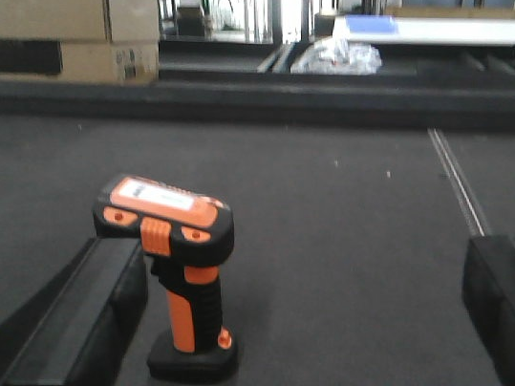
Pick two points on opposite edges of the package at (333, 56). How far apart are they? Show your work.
Actual size: about 26.8 cm
Edges: (301, 56), (379, 56)
Size in pixels = 379 - 301 = 78 px
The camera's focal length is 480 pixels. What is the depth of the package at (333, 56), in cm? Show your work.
Depth = focal length * actual size / size in pixels = 480 * 26.8 / 78 = 164.9 cm
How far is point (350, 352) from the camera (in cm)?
45.3
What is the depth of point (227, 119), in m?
0.991
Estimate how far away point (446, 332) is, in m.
0.475
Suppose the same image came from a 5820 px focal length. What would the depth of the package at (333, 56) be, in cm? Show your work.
Depth = focal length * actual size / size in pixels = 5820 * 26.8 / 78 = 1999.7 cm
